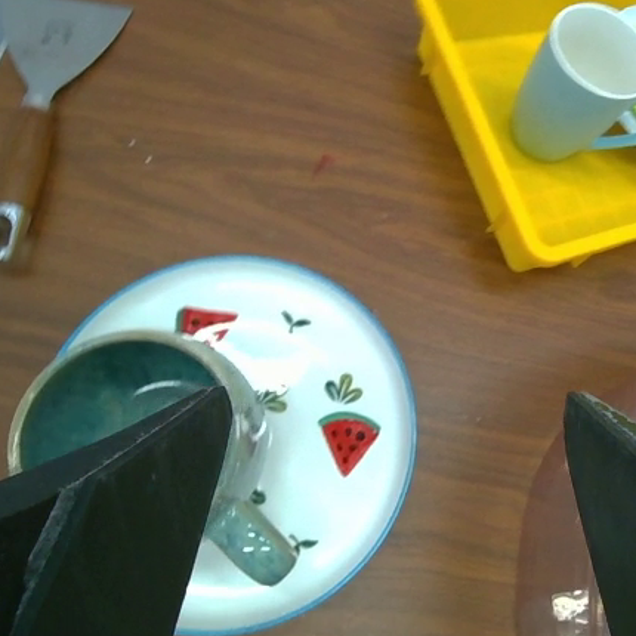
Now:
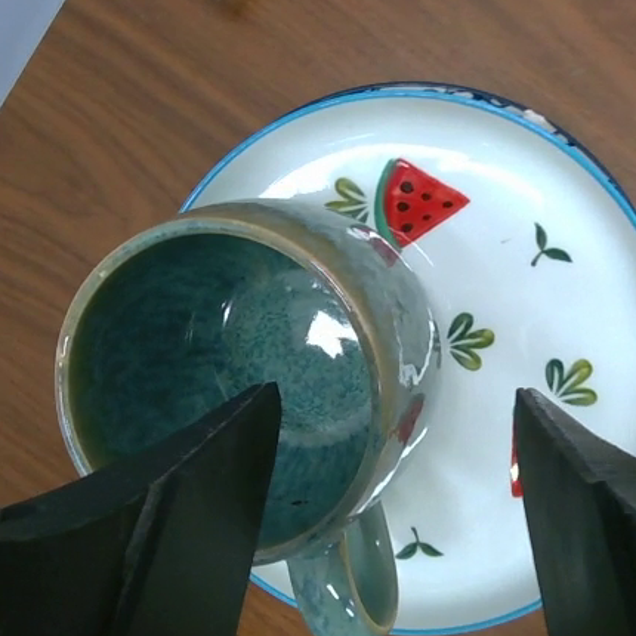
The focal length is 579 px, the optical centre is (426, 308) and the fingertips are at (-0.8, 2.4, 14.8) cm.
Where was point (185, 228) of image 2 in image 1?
[82, 349]
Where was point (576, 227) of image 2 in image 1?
[305, 303]
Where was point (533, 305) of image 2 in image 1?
[302, 355]
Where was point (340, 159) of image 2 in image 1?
[144, 321]
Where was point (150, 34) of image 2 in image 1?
out of view
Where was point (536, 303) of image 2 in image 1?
[303, 354]
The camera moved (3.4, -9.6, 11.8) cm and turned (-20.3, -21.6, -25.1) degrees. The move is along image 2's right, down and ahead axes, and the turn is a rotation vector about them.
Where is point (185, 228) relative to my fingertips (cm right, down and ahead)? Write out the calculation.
Match in image 1: (82, 349)
Lens distortion: small
With the camera's turn undone = (82, 349) rotated by (20.3, 21.6, 25.1) degrees = (372, 53)
Disparity in x = 372 - 185 = 187 px
Pixels from centre = 372 - 426 = -54 px
Depth = (focal length * move right - pixels from centre * move ahead) / disparity = (579 * 3.4 - (-54) * 11.8) / 187 = (1968.6 - (-637.2)) / 187 = 2605.8 / 187 = 13.9 cm
Right of the camera = (x - centre x) * depth / focal length = (185 - 426) * 13.9 / 579 = -5.8 cm
Down from the camera = (y - centre y) * depth / focal length = (228 - 308) * 13.9 / 579 = -1.9 cm
From the fingertips = (right, down, depth) - fingertips = (-5.8, -1.9, 13.9) - (-0.8, 2.4, 14.8) = (-5.0, -4.3, -0.9) cm
Between the fingers? no
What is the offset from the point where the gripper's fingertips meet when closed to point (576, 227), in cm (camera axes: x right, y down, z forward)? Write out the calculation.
Match in image 1: (305, 303)
Lens distortion: small
With the camera's turn undone = (305, 303) rotated by (20.3, 21.6, 25.1) degrees = (583, 87)
Disparity in y = 87 - 227 = -140 px
Pixels from centre = 87 - 308 = -221 px
Depth = (focal length * move down - pixels from centre * move ahead) / disparity = (579 * (-9.6) - (-221) * 11.8) / (-140) = (-5558.4 - (-2607.8)) / (-140) = -2950.6 / (-140) = 21.1 cm
Right of the camera = (x - centre x) * depth / focal length = (576 - 426) * 21.1 / 579 = 5.5 cm
Down from the camera = (y - centre y) * depth / focal length = (227 - 308) * 21.1 / 579 = -3.0 cm
From the fingertips = (right, down, depth) - fingertips = (5.5, -3.0, 21.1) - (-0.8, 2.4, 14.8) = (6.3, -5.4, 6.3) cm
Between the fingers? no
